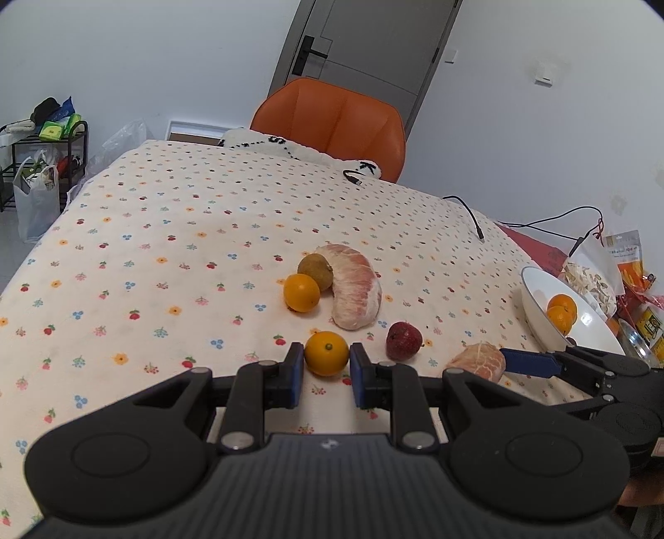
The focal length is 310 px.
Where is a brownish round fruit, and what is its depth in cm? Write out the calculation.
Position in the image: (315, 271)
Opposite edges: (303, 258), (332, 282)
Apparent size = sqrt((332 - 303)^2 + (282 - 258)^2) = 38 px
Physical size: about 2.7 cm
Depth = focal length * physical size / apparent size = 310 * 2.7 / 38 = 22.0 cm
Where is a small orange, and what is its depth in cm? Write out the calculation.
Position in the image: (326, 353)
Opposite edges: (326, 331), (326, 377)
Apparent size = 377 - 331 = 46 px
Physical size: about 2.5 cm
Depth = focal length * physical size / apparent size = 310 * 2.5 / 46 = 16.8 cm
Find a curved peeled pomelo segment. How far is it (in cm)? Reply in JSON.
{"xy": [356, 285], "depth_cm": 22.6}
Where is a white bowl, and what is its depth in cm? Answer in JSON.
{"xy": [581, 328], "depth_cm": 32.9}
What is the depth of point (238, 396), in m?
0.08
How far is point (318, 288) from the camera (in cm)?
20.6
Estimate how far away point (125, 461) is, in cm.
4.4
